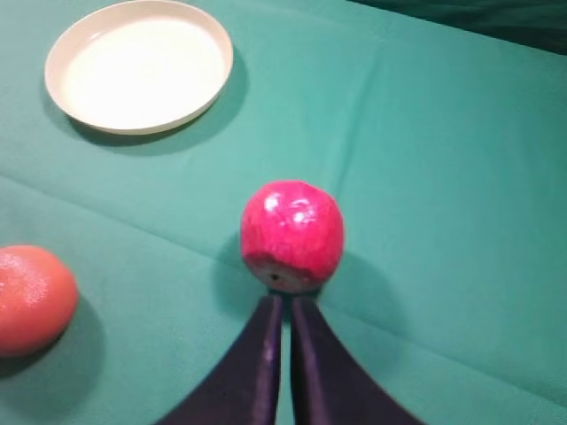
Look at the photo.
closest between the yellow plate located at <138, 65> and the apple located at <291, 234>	the apple
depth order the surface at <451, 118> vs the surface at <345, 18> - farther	the surface at <345, 18>
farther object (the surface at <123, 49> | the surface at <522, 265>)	the surface at <123, 49>
